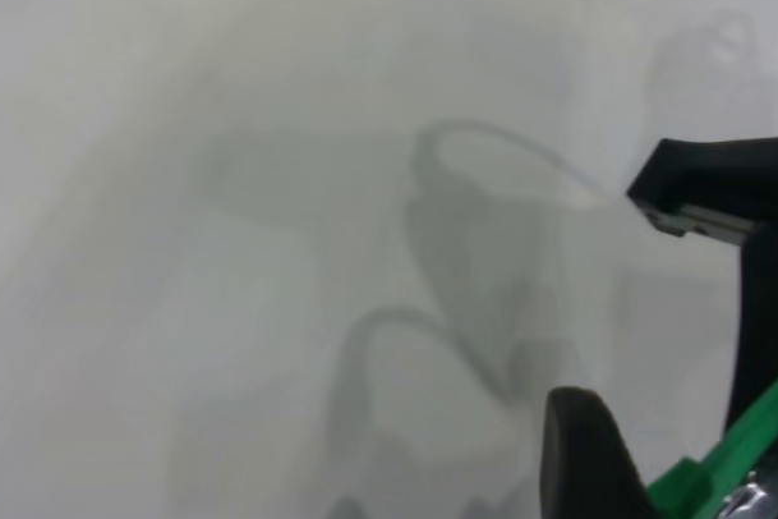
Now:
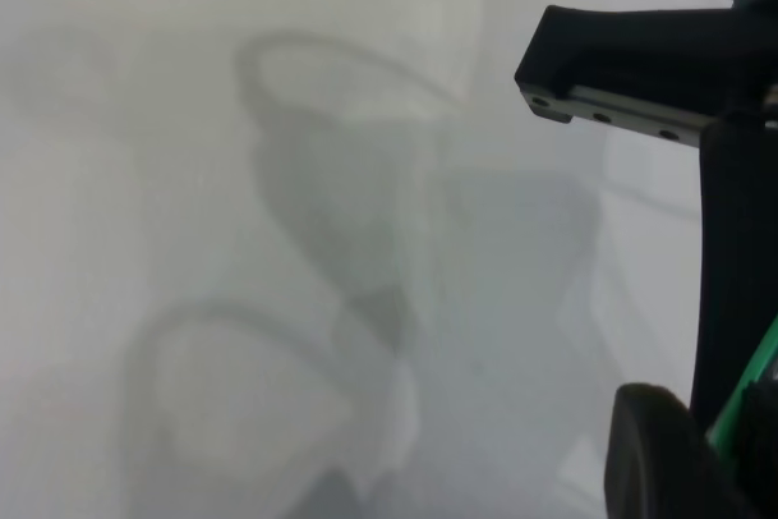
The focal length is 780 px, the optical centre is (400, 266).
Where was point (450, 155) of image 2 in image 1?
[568, 331]
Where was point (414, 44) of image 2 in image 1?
[532, 217]
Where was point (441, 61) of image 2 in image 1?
[560, 233]
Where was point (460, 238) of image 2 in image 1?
hidden
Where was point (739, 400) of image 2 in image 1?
on the gripper
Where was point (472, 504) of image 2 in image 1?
out of view
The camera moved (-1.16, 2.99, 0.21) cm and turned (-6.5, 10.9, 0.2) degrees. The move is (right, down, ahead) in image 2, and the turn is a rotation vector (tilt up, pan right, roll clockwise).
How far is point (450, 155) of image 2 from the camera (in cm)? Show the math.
Same point in image 1: (568, 331)
Lens distortion: small
Corrected for the turn = (568, 331) rotated by (6.5, -10.9, -0.2) degrees = (417, 241)
Shift in y = 241 - 155 = 86 px
Pixels from centre = 241 - 266 = -25 px
Depth = (focal length * move down - pixels from centre * move ahead) / shift = (780 * 2.99 - (-25) * 0.21) / 86 = (2332.2 - (-5.25)) / 86 = 2337.45 / 86 = 27.2 cm
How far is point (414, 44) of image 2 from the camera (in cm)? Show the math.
Same point in image 1: (532, 217)
Lens distortion: small
Corrected for the turn = (532, 217) rotated by (6.5, -10.9, -0.2) degrees = (383, 128)
Shift in y = 128 - 44 = 84 px
Pixels from centre = 128 - 266 = -138 px
Depth = (focal length * move down - pixels from centre * move ahead) / shift = (780 * 2.99 - (-138) * 0.21) / 84 = (2332.2 - (-28.98)) / 84 = 2361.18 / 84 = 28.1 cm
